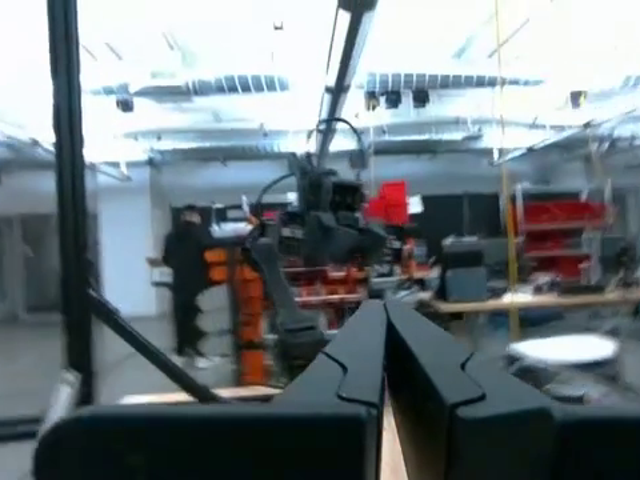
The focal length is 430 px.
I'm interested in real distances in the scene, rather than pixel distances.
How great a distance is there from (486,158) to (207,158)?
297.1cm

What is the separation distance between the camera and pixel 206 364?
282.3 centimetres

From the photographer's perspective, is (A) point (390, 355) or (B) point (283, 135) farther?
(B) point (283, 135)

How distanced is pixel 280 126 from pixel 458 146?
6.230ft

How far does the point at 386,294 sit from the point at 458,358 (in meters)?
2.334

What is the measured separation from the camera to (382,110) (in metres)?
4.341

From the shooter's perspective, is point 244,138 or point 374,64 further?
point 244,138

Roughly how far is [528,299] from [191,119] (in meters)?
3.530

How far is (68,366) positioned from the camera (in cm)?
71.9

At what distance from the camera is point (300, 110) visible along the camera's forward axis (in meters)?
4.330

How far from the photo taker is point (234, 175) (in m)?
4.591

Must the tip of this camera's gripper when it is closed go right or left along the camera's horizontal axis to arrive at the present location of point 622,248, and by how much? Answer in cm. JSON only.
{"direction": "right", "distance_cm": 223.9}

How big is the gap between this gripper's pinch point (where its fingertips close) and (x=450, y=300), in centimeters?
235.9

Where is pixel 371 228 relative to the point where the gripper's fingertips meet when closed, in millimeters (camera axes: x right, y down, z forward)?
(52, -34, 452)

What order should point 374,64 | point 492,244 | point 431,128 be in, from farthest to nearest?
point 431,128
point 374,64
point 492,244

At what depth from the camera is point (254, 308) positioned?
274.0 cm

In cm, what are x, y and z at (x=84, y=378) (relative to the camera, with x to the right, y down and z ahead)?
(-38.8, 22.8, 72.3)

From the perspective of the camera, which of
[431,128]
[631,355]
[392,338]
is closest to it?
[392,338]

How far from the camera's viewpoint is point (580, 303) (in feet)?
7.461

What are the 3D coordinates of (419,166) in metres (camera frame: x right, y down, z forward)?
(1.071, -0.796, 4.589)

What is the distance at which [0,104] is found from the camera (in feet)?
13.081

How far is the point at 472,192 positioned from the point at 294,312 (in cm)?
418.8

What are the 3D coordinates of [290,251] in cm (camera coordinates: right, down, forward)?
(-3.8, 1.4, 55.6)

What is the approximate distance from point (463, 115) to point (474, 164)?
0.559m

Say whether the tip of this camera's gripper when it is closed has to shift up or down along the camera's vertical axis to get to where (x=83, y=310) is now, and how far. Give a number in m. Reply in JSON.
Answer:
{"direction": "down", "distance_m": 0.096}

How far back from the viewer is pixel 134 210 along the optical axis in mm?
4574

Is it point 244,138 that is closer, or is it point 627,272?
point 627,272
